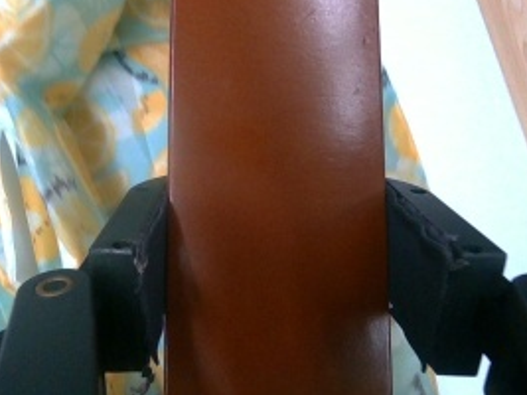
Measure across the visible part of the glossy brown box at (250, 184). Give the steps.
Physical span ≈ 4.6 cm
Endpoints: (170, 184), (383, 184)
Span in the image = 383 - 170 = 213 px
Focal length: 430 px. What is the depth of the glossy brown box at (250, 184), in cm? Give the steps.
Distance from the camera = focal length × physical span / span in the image = 430 × 4.6 / 213 = 9.3 cm
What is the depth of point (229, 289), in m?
0.088
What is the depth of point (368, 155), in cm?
9.3
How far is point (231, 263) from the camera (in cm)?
8.9
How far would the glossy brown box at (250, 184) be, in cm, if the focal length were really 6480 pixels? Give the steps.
Distance from the camera = focal length × physical span / span in the image = 6480 × 4.6 / 213 = 139.9 cm
